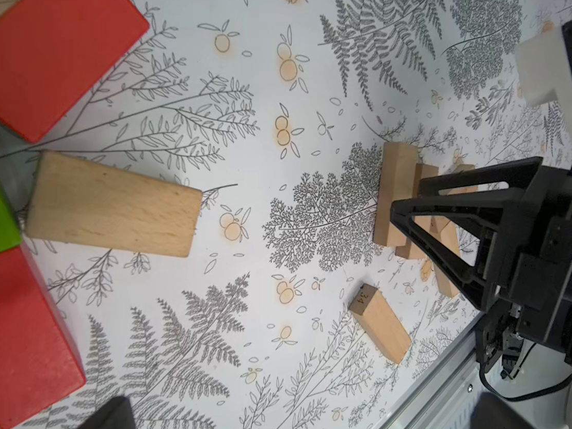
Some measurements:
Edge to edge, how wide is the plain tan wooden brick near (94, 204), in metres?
0.029 metres
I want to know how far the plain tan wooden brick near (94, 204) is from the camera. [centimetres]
12.9 centimetres
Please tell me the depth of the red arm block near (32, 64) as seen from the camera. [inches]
4.4 inches
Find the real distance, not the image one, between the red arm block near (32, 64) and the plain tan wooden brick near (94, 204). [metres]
0.046 metres
